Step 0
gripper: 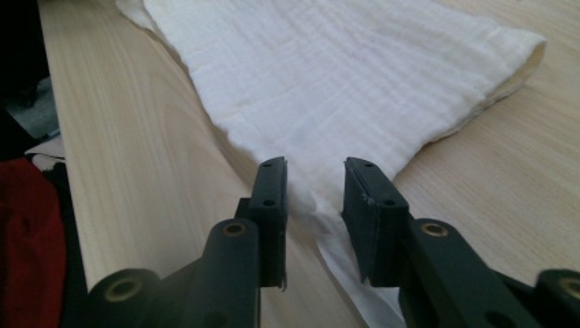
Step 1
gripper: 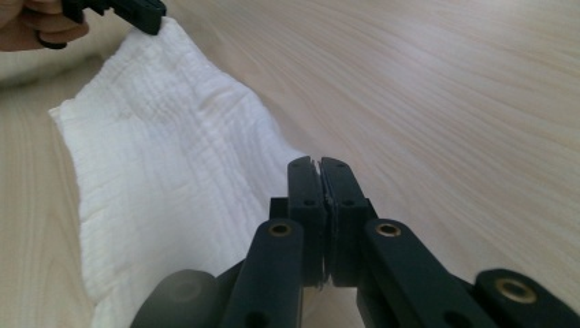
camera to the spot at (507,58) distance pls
20.9 cm.
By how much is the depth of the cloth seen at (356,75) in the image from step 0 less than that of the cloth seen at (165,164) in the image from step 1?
4.1 cm.
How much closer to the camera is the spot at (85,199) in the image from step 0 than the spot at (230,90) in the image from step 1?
5.1 cm.
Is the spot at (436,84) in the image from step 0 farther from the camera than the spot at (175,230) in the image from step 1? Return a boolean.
False
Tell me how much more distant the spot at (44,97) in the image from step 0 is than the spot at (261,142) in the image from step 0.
135.9 cm.
